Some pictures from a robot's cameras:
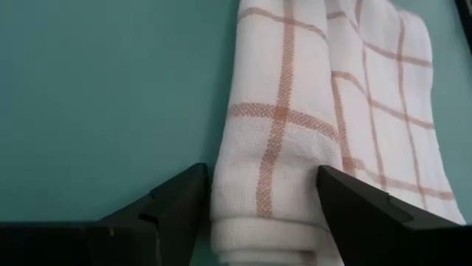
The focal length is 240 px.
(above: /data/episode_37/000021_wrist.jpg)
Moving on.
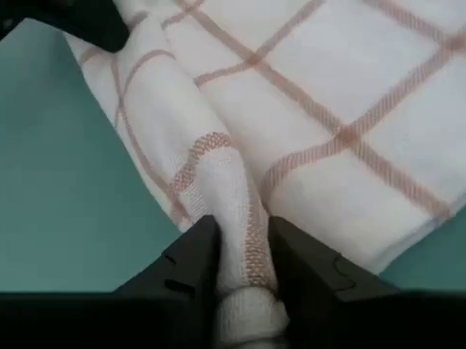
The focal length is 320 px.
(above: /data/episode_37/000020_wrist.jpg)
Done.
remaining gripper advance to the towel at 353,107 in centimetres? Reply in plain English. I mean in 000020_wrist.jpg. About 3.7 cm.
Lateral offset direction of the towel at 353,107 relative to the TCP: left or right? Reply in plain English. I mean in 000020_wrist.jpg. Should be right.
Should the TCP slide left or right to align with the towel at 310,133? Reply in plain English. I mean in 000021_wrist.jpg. My answer: right.
